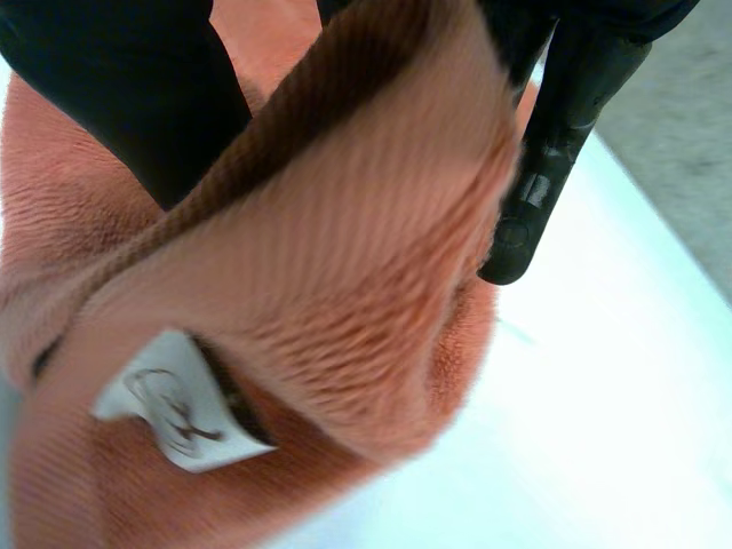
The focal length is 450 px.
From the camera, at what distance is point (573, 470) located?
0.24 m

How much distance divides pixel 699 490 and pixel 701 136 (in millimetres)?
483

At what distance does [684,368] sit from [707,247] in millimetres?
319

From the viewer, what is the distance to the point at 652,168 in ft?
2.06

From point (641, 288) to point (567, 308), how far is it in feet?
0.52

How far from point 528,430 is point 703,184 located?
545mm

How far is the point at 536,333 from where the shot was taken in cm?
28.2

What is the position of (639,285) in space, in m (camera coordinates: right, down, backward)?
(0.265, 0.014, -0.427)

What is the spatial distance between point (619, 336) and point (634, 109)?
436mm

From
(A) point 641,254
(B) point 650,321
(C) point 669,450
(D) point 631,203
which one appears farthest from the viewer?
(D) point 631,203

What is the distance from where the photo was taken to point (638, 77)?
61.1 centimetres

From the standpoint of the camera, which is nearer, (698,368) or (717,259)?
(698,368)

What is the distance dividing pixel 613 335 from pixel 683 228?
0.40 meters

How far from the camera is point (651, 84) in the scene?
604 millimetres

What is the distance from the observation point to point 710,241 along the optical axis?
1.982ft

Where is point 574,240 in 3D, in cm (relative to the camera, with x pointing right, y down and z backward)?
(18.3, -2.6, -38.6)

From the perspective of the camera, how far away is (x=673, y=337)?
40.6 centimetres

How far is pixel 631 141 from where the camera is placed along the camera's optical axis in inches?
25.00

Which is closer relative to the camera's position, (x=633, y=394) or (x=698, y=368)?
(x=633, y=394)

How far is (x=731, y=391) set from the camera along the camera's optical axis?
0.42 metres

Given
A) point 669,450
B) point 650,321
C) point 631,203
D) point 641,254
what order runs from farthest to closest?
point 631,203
point 641,254
point 650,321
point 669,450

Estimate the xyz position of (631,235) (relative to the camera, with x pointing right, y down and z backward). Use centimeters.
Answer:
(29.7, -3.9, -49.3)
